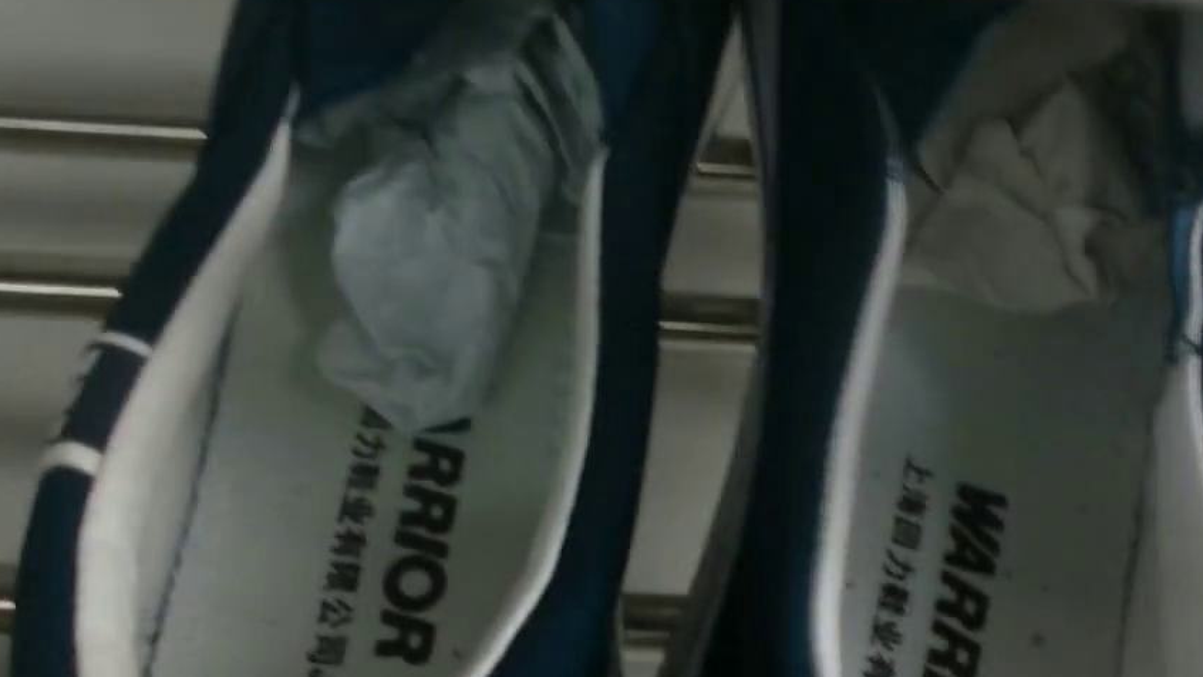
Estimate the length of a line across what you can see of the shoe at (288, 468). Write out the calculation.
Real size: about 6.3 cm
Edges: (58, 436), (634, 518)
Apparent size = sqrt((634 - 58)^2 + (518 - 436)^2) = 582 px
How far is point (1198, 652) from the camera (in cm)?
15.8
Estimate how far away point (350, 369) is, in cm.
18.3
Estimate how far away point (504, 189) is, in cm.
18.7
